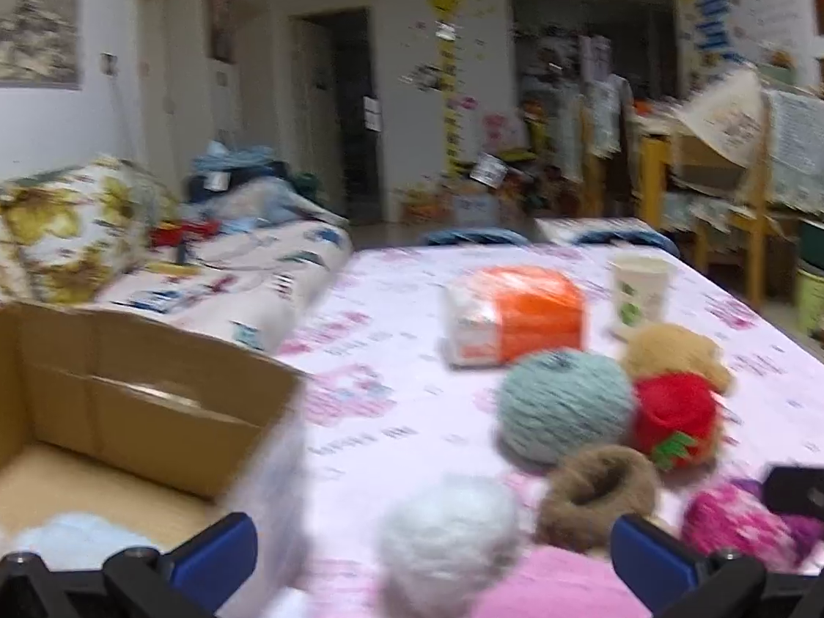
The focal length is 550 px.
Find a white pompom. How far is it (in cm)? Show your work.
Position in the image: (449, 542)
Edges: (398, 591), (503, 485)
Apparent span = √((503 - 398)² + (591 - 485)²) = 149 px
Real span ≈ 6.5 cm
Distance from the camera = focal length · real span / apparent span = 550 · 6.5 / 149 = 24.0 cm
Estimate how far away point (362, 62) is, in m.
4.33
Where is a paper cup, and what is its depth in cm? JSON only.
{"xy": [641, 278], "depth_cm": 49.4}
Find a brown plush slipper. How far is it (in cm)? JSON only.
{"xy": [600, 483], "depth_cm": 26.3}
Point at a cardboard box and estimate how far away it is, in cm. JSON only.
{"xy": [38, 413], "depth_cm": 28.3}
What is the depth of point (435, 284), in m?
0.75
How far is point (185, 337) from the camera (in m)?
0.26
